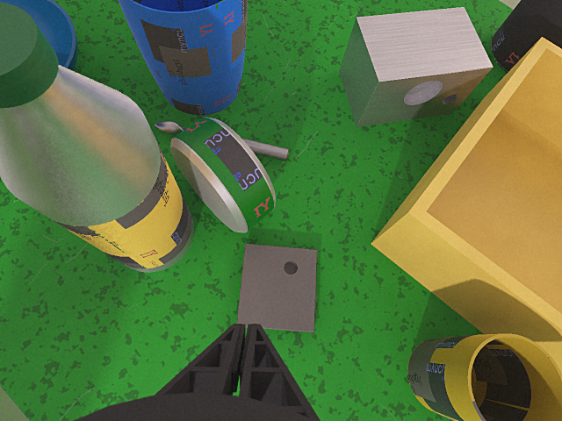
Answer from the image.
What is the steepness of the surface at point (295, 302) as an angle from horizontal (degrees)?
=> 0
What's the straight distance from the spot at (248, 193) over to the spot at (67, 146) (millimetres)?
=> 117
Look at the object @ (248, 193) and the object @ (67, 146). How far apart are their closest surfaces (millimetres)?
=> 13
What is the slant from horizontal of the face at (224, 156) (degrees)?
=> 9
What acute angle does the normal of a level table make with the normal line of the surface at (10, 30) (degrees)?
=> 0
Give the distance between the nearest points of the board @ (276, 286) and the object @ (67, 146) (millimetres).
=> 43
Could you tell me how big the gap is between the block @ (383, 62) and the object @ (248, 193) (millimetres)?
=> 121
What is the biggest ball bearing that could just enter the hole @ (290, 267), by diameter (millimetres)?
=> 11
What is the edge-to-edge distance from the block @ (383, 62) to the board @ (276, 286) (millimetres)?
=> 128
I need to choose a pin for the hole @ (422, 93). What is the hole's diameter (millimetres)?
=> 32
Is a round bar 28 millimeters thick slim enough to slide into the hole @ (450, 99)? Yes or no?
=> No.
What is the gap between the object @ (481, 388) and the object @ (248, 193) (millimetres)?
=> 146
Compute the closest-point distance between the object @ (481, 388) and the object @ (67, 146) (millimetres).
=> 189
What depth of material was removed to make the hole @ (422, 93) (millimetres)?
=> 12
